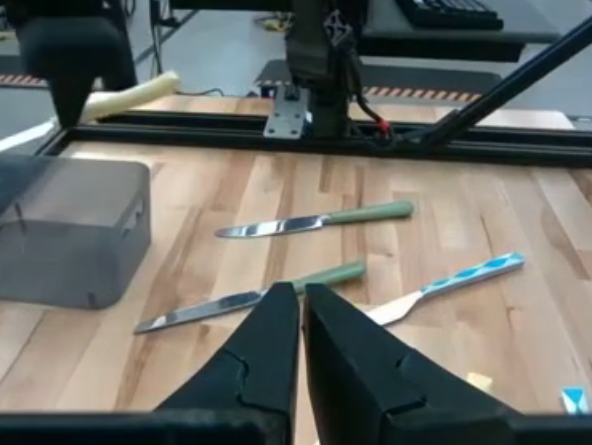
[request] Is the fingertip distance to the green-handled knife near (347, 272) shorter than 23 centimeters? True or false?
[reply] False.
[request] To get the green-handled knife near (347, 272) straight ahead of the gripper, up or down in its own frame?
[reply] Down.
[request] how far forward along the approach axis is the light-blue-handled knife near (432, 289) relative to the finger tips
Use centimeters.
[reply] 32.3 centimeters.
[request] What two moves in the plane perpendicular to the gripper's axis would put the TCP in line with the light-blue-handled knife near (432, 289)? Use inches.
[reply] Right by 5.9 inches and down by 6.7 inches.
